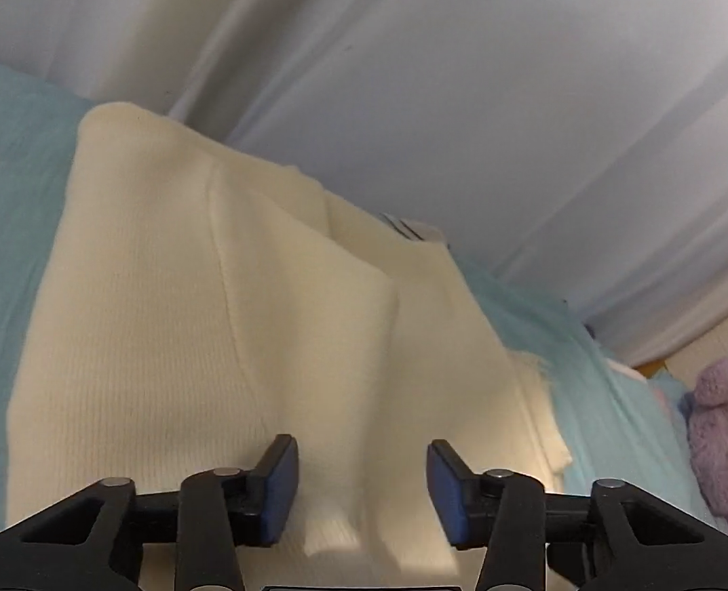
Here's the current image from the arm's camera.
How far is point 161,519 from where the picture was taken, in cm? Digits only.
8.6
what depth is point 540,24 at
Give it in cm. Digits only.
39.0
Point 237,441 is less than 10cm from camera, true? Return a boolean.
False
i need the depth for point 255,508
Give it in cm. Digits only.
9.3
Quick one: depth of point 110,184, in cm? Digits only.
20.7
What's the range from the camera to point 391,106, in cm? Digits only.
44.5
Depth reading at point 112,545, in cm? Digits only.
6.7
